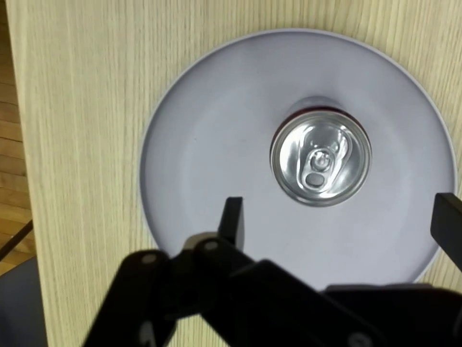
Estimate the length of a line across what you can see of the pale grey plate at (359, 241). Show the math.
Real span ≈ 25.4 cm
Edge pixels: (151, 120), (455, 190)
Apparent span = √((455 − 151)² + (190 − 120)²) = 312 px
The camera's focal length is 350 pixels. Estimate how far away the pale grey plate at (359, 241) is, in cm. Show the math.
Depth = focal length × real span / apparent span = 350 × 25.4 / 312 = 28.5 cm
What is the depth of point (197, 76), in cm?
28.1
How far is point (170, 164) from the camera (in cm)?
30.8
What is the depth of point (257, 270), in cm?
9.6
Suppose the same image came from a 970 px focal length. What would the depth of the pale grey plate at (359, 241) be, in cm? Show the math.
Depth = focal length × real span / apparent span = 970 × 25.4 / 312 = 79.0 cm
